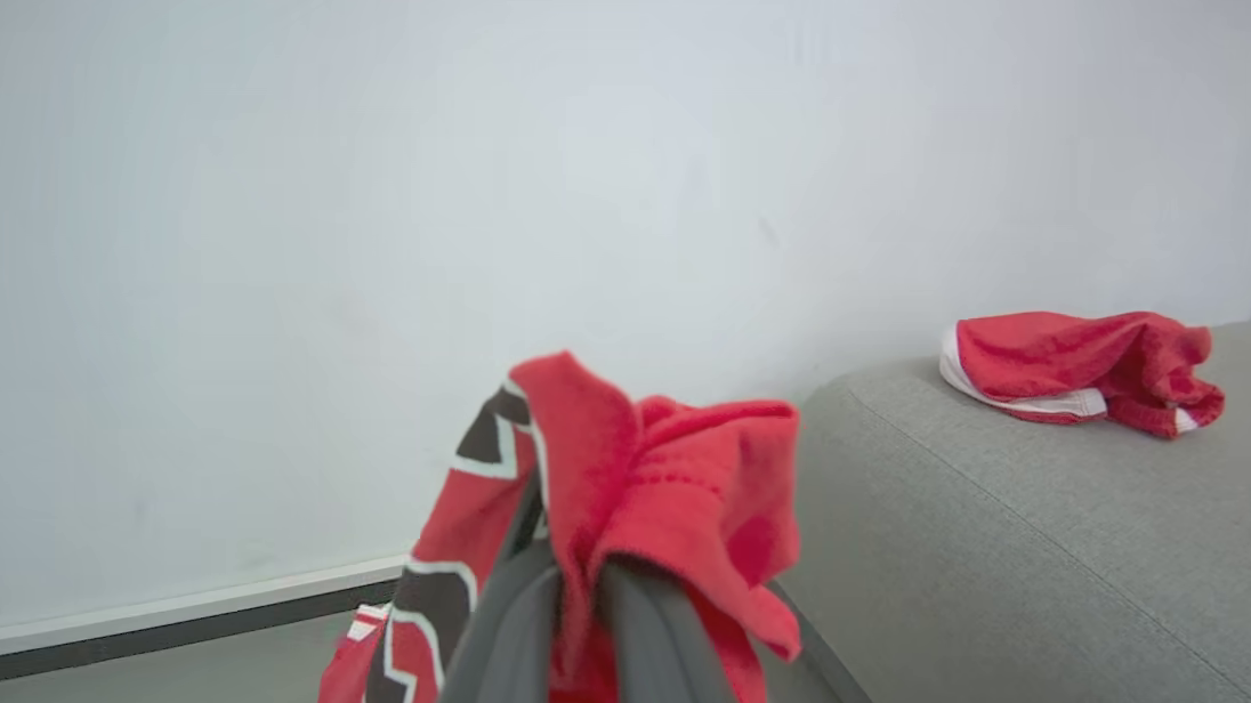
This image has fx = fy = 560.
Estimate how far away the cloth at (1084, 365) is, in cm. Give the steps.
True span ≈ 8.7 cm
Endpoints: (1077, 423), (1090, 320)
Apparent span = √((1090 - 1077)² + (423 - 320)²) = 104 px
Distance from the camera = focal length · true span / apparent span = 560 · 8.7 / 104 = 46.8 cm
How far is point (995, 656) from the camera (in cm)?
40.3
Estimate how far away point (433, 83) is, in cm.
42.1
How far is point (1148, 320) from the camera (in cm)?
40.9
